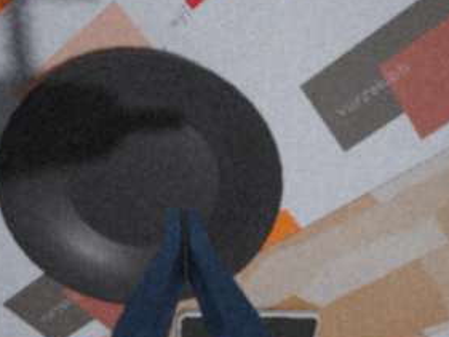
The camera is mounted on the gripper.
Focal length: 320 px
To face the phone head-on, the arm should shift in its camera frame down.
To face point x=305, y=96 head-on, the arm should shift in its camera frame up.
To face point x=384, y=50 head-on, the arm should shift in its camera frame up.
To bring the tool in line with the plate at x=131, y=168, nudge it left.
